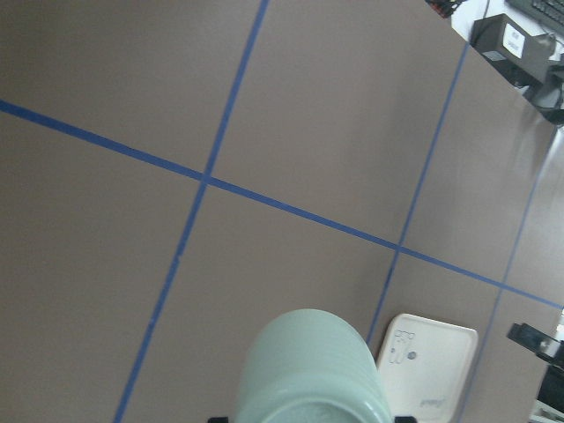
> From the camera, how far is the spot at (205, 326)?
About 52.1 cm.
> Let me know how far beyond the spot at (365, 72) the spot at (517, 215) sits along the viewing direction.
About 23.4 cm.
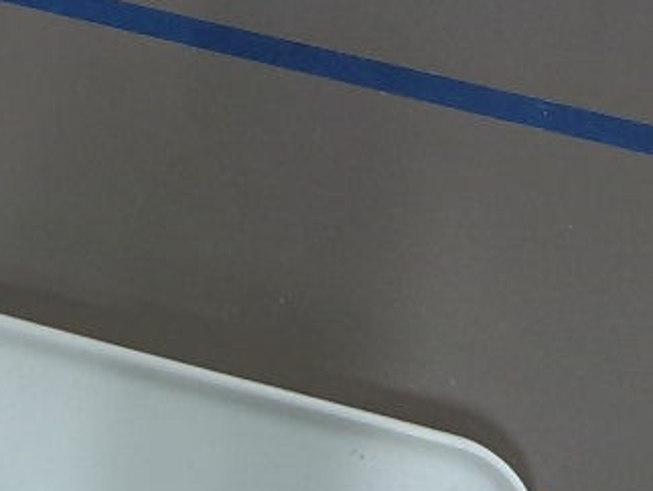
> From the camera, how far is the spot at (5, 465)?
About 34.0 cm.
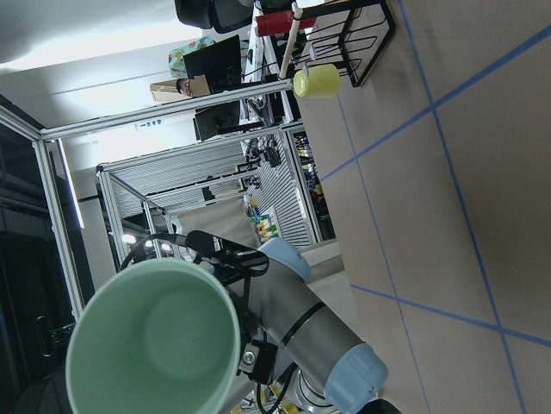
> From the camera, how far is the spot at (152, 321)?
About 25.0 cm.
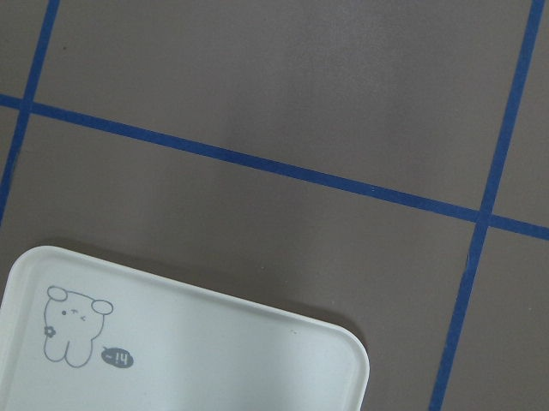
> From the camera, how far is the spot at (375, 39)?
About 33.0 cm.
